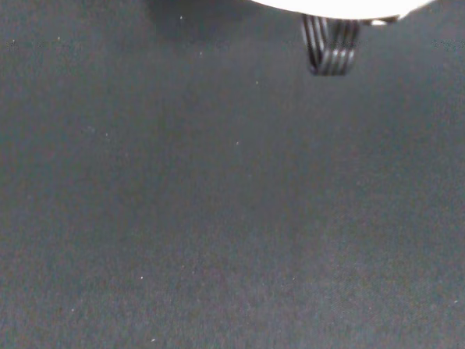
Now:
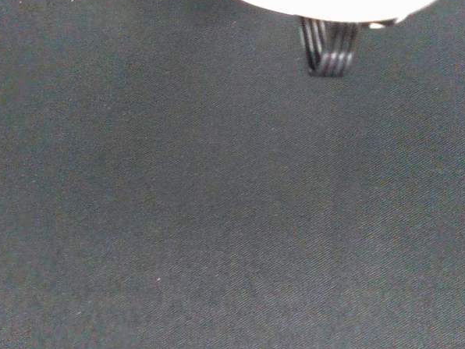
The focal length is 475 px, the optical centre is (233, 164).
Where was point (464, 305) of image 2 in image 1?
[408, 291]
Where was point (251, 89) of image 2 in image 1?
[218, 109]
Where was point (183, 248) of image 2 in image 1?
[163, 250]
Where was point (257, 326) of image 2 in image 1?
[229, 316]
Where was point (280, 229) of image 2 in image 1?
[247, 230]
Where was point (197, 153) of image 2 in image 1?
[172, 166]
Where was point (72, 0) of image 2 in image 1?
[58, 38]
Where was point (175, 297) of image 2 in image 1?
[156, 294]
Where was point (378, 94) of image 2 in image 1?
[328, 109]
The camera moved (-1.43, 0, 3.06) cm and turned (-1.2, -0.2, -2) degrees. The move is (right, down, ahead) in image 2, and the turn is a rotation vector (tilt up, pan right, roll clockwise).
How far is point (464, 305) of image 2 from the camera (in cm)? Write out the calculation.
Same point in image 1: (408, 291)
Lens distortion: small
Without the rotation = (408, 291) rotated by (1.2, 0.2, 2) degrees = (405, 287)
Parallax in x = 405 - 464 = -59 px
Pixels from centre = 405 - 233 = 172 px
Depth = (focal length · move right - pixels from centre · move ahead) / parallax = (475 · (-1.43) - 172 · 3.06) / (-59) = (-679.25 - 526.32) / (-59) = -1205.57 / (-59) = 20.4 cm
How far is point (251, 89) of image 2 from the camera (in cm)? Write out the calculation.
Same point in image 1: (218, 109)
Lens distortion: small
Without the rotation = (218, 109) rotated by (1.2, 0.2, 2) degrees = (222, 98)
Parallax in x = 222 - 251 = -29 px
Pixels from centre = 222 - 233 = -11 px
Depth = (focal length · move right - pixels from centre · move ahead) / parallax = (475 · (-1.43) - (-11) · 3.06) / (-29) = (-679.25 - (-33.66)) / (-29) = -645.59 / (-29) = 22.3 cm
